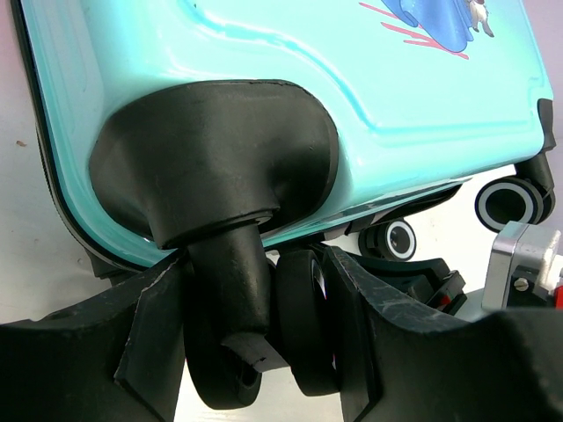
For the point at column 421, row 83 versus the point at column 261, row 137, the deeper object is the point at column 421, row 83.
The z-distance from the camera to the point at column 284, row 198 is 122 mm.
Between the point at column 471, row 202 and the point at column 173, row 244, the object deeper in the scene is the point at column 471, row 202.
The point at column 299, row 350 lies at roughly 110 mm from the camera.
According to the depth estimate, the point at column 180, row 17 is 98 mm from the camera.
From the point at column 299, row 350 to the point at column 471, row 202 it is 616 mm.
